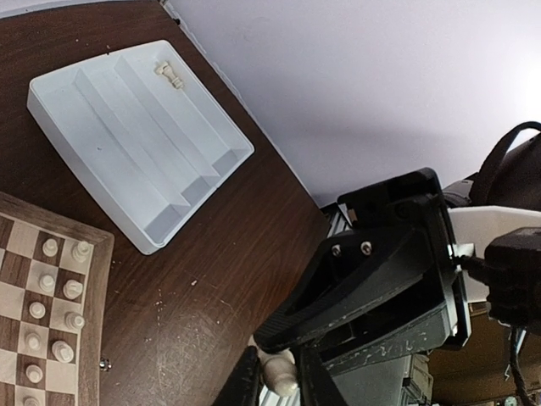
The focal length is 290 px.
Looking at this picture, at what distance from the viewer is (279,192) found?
580 mm

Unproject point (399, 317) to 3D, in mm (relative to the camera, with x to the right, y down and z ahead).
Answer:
(57, 51, 111)

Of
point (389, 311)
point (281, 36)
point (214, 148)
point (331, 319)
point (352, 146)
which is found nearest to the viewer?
point (331, 319)

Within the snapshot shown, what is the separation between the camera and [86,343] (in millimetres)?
216

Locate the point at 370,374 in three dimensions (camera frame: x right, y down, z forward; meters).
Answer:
(0.238, 0.407, 0.567)

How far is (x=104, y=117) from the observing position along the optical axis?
0.345m

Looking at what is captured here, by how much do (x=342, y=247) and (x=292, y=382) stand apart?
0.249 feet

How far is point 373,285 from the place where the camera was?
102 mm

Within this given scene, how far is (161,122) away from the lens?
0.417m

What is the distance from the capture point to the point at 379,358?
0.100 m

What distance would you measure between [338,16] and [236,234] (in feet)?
1.528

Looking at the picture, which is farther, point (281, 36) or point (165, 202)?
point (281, 36)

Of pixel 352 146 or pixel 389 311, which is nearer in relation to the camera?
pixel 389 311

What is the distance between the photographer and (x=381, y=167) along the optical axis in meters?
0.613

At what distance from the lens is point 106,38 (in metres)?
0.390

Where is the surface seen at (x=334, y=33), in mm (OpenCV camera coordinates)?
(127, -345, 501)

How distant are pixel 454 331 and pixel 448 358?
271.7 cm

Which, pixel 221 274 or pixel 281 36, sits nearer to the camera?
pixel 221 274

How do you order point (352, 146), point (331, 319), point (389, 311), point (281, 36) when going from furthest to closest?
point (352, 146)
point (281, 36)
point (389, 311)
point (331, 319)

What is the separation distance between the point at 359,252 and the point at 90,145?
348 millimetres

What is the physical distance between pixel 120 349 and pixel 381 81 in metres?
0.622

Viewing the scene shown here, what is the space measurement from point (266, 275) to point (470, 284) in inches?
14.73

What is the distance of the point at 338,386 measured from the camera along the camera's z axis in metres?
0.473
